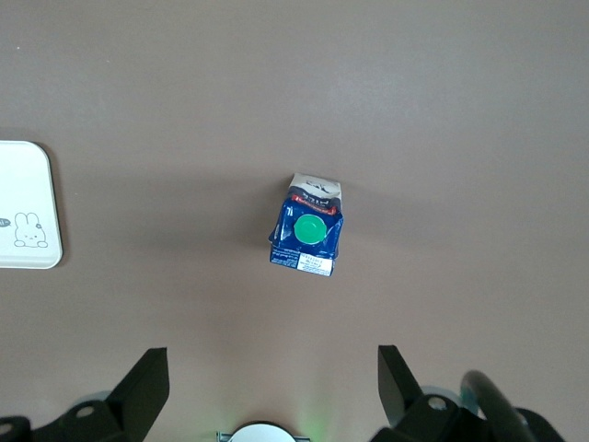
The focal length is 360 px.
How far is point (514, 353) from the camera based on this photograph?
643mm

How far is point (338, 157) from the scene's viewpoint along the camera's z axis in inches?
22.33

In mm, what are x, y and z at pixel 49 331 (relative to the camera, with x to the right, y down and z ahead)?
(-470, 208, 670)

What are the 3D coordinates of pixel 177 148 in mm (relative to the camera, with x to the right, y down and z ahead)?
(-193, -119, 574)

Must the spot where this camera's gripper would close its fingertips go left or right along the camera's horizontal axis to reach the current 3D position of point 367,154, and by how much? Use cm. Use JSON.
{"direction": "right", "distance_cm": 12.3}

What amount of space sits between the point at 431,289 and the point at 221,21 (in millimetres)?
547

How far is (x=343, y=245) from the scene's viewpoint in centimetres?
60.4

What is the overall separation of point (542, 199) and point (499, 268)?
131 mm

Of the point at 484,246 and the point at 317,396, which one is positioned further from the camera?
the point at 317,396

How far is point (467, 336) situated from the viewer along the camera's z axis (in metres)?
0.64

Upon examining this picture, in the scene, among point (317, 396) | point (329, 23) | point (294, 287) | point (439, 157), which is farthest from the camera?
point (317, 396)

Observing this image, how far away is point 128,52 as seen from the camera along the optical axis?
21.24 inches

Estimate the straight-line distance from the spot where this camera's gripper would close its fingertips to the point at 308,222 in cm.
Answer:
23.6

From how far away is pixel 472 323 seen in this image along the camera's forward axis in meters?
0.63

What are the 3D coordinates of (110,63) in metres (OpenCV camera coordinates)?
(-0.287, -0.246, 0.544)

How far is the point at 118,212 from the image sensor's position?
1.983 feet

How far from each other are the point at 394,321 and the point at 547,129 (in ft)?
1.30

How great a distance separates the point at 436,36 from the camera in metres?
0.52

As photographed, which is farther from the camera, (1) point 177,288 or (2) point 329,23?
(1) point 177,288

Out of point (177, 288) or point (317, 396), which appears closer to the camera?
point (177, 288)

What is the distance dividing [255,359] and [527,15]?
0.71m

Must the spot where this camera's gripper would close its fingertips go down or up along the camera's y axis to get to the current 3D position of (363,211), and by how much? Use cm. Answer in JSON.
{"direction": "up", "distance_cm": 7.8}

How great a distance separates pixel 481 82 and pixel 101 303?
0.74 meters

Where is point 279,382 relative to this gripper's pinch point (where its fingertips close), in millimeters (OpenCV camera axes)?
(-22, 246, 514)

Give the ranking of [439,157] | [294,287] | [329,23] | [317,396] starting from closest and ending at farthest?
[329,23] < [439,157] < [294,287] < [317,396]

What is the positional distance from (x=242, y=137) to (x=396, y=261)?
327 millimetres

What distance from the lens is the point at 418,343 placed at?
645mm
